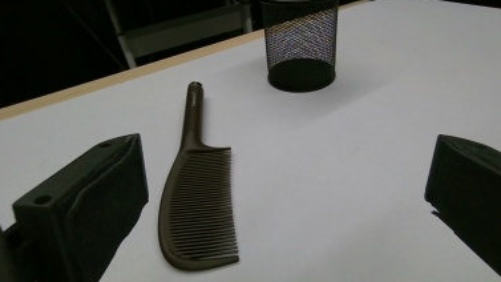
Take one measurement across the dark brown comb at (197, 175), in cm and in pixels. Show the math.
Physical span ≈ 4.8 cm
Edge pixels: (168, 178), (231, 173)
Apparent span = √((231 - 168)² + (178 - 173)²) = 63 px
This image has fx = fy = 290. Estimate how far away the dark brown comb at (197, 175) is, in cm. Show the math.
Distance = focal length · physical span / apparent span = 290 · 4.8 / 63 = 22.1 cm
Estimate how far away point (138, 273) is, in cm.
17.4
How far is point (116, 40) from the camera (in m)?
1.57
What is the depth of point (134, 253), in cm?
18.5
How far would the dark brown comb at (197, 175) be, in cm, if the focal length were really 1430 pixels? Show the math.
Distance = focal length · physical span / apparent span = 1430 · 4.8 / 63 = 109.0 cm
